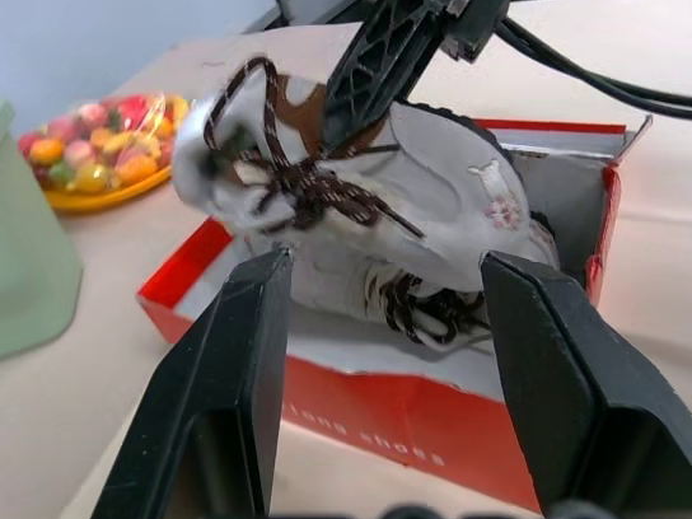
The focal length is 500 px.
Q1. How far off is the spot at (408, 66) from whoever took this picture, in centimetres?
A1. It's about 19.0 centimetres away.

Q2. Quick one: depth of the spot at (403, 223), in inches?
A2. Its depth is about 7.4 inches.

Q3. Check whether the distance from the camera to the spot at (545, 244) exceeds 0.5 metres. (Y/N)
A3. N.

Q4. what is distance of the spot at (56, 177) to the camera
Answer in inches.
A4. About 20.1 inches from the camera.

